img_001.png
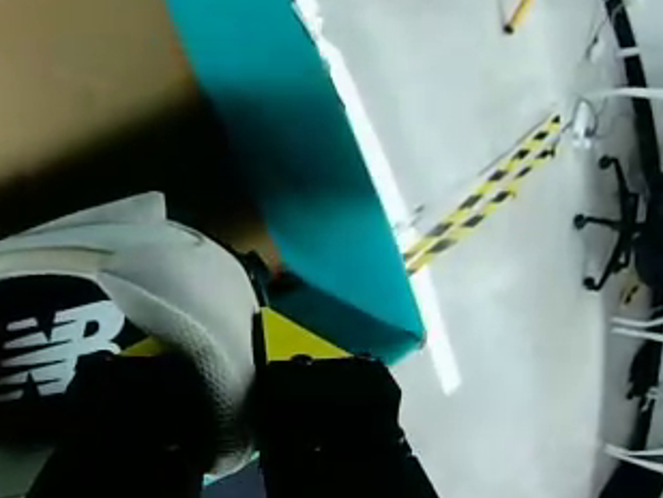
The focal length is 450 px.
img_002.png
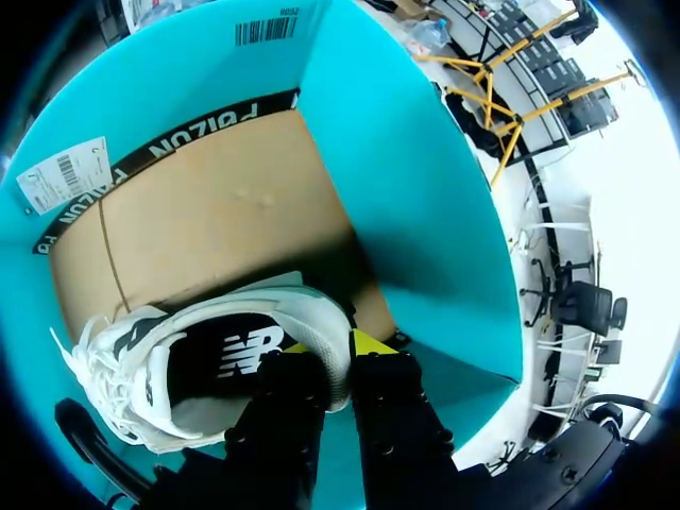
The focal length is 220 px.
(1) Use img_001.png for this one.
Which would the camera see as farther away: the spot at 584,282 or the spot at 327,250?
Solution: the spot at 584,282
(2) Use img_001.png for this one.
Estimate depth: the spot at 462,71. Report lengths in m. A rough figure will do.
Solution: around 1.5m
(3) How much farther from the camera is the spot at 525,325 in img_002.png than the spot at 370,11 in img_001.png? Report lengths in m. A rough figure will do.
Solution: 0.3m
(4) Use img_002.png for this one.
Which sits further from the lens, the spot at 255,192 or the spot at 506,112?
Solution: the spot at 506,112
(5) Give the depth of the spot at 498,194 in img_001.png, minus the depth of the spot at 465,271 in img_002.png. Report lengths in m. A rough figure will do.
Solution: 1.5m
